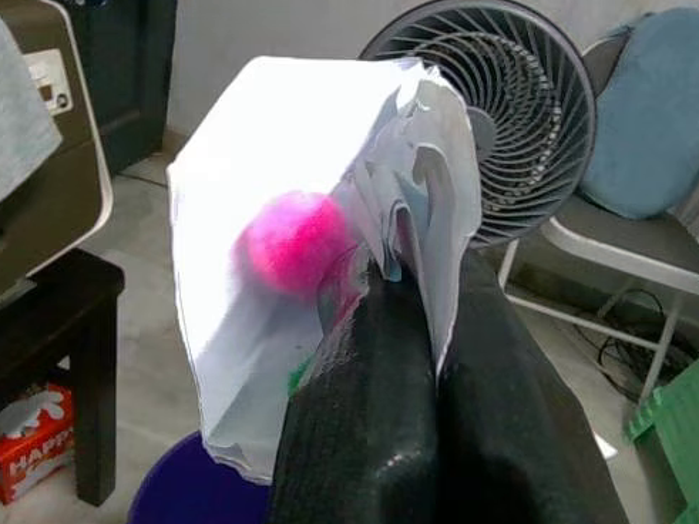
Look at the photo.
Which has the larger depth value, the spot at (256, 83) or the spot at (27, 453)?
the spot at (27, 453)
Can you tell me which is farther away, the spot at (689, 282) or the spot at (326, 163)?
the spot at (689, 282)
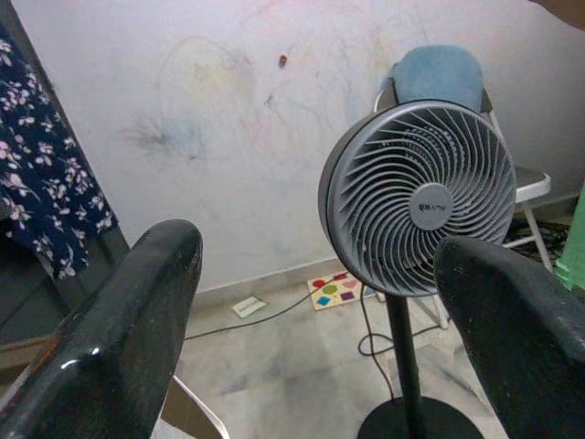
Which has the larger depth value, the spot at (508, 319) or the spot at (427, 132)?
the spot at (427, 132)
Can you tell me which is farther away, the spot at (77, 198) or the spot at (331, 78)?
the spot at (331, 78)
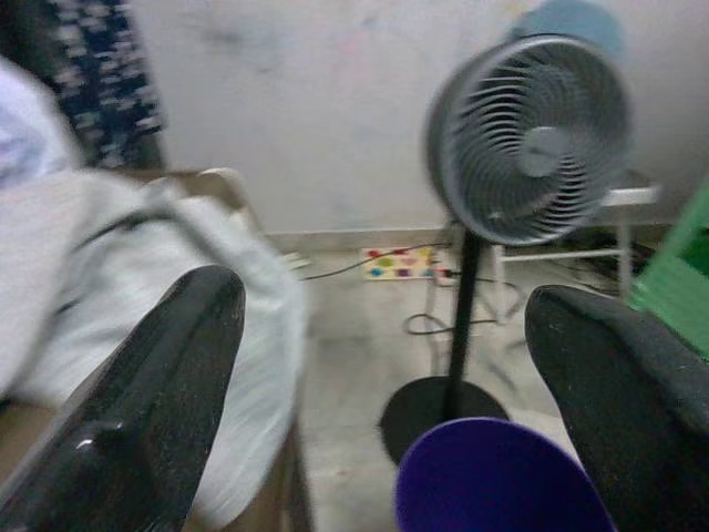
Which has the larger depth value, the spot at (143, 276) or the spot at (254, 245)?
the spot at (254, 245)
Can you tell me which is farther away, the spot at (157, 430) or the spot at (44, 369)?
the spot at (44, 369)
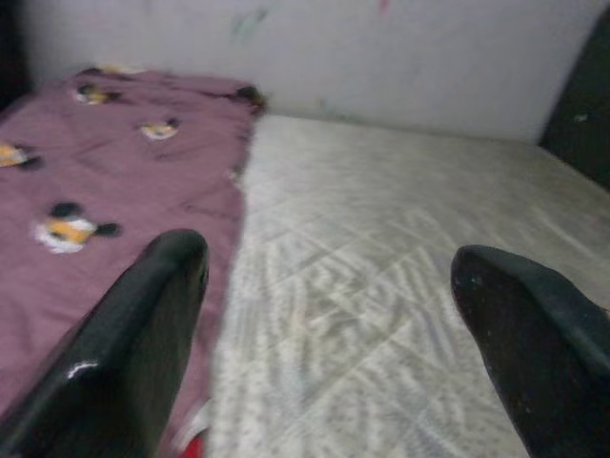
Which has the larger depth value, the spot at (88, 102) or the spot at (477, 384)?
the spot at (88, 102)
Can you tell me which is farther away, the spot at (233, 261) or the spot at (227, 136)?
the spot at (227, 136)
